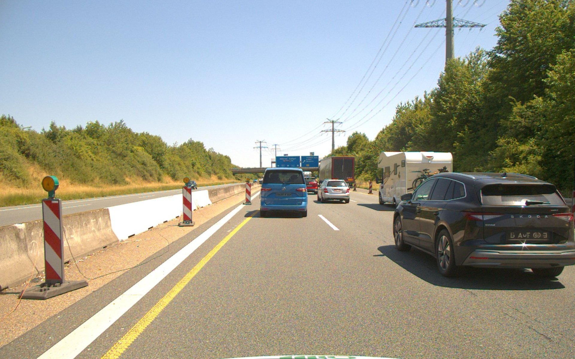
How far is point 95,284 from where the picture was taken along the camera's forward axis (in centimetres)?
688

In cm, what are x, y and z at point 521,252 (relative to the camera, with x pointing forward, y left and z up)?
(646, -306, -97)

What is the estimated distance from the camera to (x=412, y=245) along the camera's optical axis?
993 centimetres

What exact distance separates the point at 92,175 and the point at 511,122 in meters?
53.7

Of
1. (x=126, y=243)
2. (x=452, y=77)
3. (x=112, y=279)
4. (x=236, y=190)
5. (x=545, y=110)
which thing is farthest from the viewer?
(x=452, y=77)

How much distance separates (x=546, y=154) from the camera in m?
29.8

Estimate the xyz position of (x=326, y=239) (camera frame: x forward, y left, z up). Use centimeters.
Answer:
(1195, -84, -149)

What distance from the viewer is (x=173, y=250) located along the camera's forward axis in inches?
395

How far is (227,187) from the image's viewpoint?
3893 centimetres

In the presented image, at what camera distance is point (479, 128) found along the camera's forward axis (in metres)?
44.7

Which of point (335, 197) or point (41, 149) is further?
point (41, 149)

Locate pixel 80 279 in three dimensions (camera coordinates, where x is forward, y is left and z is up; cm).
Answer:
(637, 280, -129)

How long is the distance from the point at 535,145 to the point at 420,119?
4199cm

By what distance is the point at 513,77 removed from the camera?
36.8m

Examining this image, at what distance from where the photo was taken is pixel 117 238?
37.1 feet

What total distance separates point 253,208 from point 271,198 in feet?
17.9

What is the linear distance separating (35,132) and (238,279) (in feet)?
238

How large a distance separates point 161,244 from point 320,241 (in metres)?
3.71

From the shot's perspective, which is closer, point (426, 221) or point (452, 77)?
point (426, 221)

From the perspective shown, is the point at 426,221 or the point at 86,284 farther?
the point at 426,221

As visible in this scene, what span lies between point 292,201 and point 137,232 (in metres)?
6.86

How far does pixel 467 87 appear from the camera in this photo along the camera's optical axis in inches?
2111

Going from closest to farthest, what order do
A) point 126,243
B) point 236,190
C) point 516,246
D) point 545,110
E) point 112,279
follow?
point 516,246 < point 112,279 < point 126,243 < point 545,110 < point 236,190
